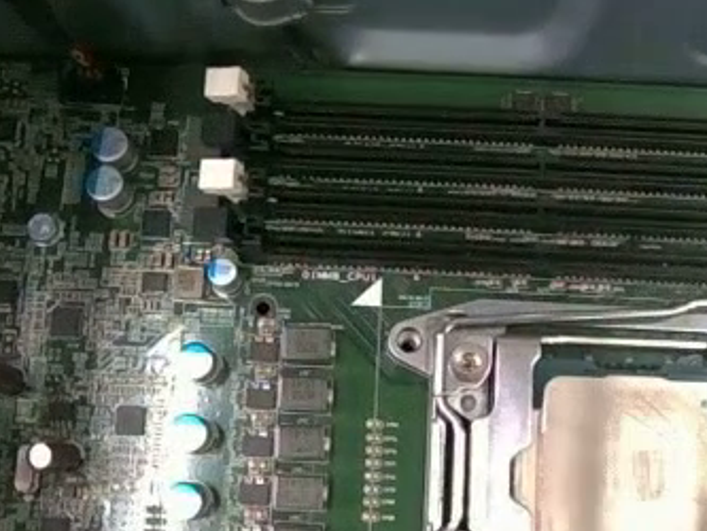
What is the Euclidean distance between pixel <604, 88> and the closed cpu cover @ <487, 478>? No need to be exact. Don't use digits.
=> Nine centimetres.
Taking depth into account, what's the distance between pixel <102, 166> and pixel <113, 377>? No need to be exact. Don't use digits.
=> Five centimetres.
Camera distance of the closed cpu cover @ <487, 478>? No need to be exact. Don't use digits.
=> Seventeen centimetres.
Give the depth of pixel <604, 88> relative to the camera. No need to be exact. Don't use digits.
=> Nineteen centimetres.
Depth estimate for pixel <493, 262>, please. No need to be exact. Don't use digits.
=> Eighteen centimetres.
Is pixel <102, 166> more distant from the camera than 30 centimetres? Reply YES or NO.
=> NO.
Say the depth of pixel <580, 464>. No need to be exact. Don't use digits.
=> Seventeen centimetres.
